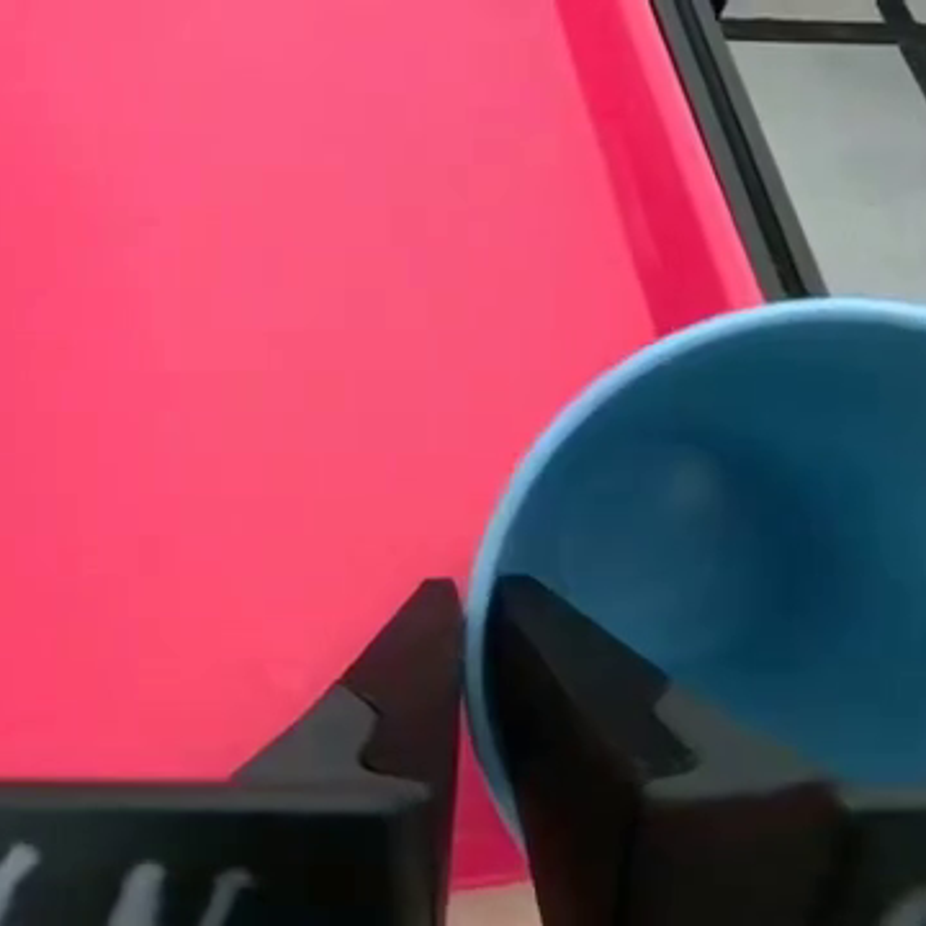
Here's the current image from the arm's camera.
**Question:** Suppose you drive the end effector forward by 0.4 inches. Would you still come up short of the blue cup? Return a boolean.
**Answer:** true

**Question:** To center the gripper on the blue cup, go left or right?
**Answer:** right

